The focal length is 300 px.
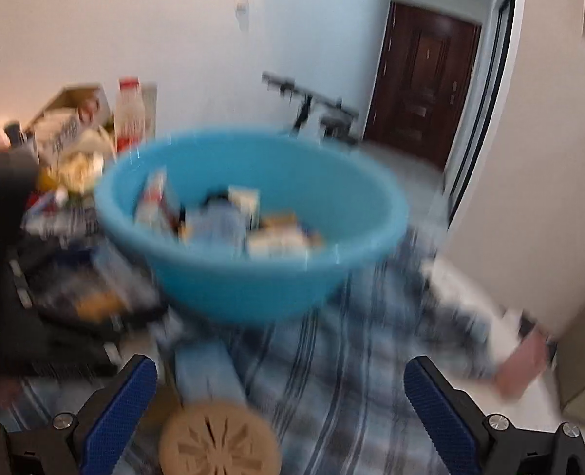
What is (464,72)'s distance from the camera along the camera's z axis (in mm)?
2832

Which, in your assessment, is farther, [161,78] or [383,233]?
[161,78]

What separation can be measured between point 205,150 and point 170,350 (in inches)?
10.37

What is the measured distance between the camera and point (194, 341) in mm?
235

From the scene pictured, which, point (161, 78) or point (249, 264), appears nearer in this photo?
point (249, 264)

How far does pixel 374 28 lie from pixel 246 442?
3.698m

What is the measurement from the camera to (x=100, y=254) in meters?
0.208

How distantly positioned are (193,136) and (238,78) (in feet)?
4.007

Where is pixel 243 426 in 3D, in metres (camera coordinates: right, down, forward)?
(-0.030, 0.118, 0.159)

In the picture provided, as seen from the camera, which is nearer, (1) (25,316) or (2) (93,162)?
(1) (25,316)

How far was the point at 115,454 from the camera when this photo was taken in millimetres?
60

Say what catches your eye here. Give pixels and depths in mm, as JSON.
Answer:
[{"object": "round beige slotted disc", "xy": [220, 456], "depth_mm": 145}, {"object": "cloth", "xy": [354, 454], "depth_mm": 176}]

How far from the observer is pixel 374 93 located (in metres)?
3.542

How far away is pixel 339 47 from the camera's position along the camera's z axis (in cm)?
219.4

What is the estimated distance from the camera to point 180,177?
0.362 meters

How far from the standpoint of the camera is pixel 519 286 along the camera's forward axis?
123.7 cm

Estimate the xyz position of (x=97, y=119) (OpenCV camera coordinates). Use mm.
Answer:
(-425, -276, 525)

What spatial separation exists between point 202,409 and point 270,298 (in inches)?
3.85
